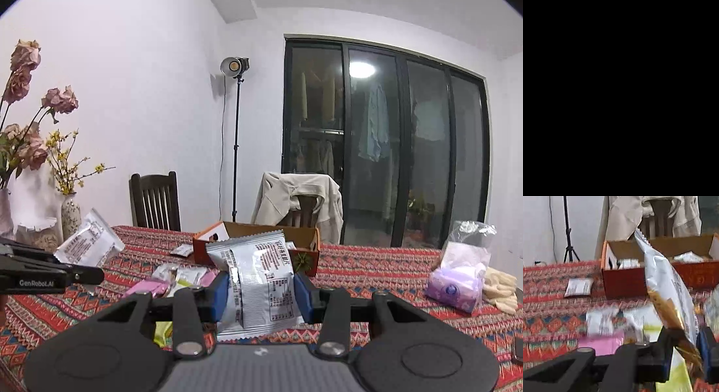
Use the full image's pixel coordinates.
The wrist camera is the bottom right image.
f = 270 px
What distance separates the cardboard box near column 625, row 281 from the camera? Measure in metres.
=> Roughly 0.55 metres.
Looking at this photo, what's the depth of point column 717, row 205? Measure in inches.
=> It's roughly 83 inches from the lens.
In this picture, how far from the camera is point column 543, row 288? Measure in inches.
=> About 26 inches.
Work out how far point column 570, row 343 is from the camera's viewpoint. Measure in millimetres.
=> Close to 438 millimetres.
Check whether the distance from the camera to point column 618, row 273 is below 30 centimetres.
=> no
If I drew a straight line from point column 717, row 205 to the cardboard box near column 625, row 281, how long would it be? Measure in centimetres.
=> It comes to 192 centimetres.
